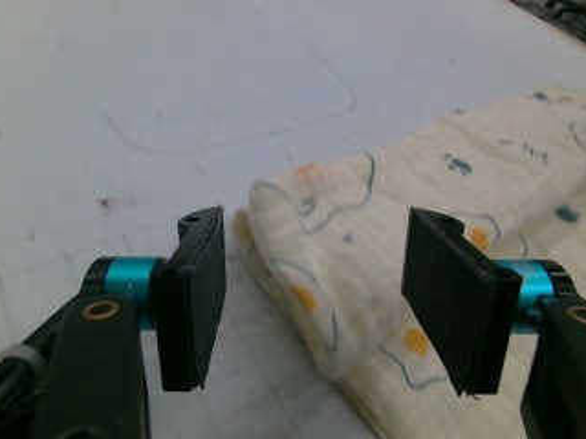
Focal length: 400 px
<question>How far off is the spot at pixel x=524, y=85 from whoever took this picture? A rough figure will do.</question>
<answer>0.33 metres</answer>
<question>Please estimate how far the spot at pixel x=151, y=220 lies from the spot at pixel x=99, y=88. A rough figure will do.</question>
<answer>0.09 metres</answer>
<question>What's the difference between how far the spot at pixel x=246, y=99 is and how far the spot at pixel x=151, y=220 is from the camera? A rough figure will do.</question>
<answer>0.07 metres</answer>
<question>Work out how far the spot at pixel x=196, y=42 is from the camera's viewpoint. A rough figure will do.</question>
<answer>0.24 metres</answer>
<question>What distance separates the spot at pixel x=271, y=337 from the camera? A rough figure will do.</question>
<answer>0.13 metres</answer>
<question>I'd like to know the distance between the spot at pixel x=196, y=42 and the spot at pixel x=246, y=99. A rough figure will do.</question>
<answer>0.06 metres</answer>
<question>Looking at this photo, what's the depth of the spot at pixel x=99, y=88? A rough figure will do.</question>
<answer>0.19 metres</answer>
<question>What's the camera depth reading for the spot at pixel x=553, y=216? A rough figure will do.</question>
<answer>0.22 metres</answer>
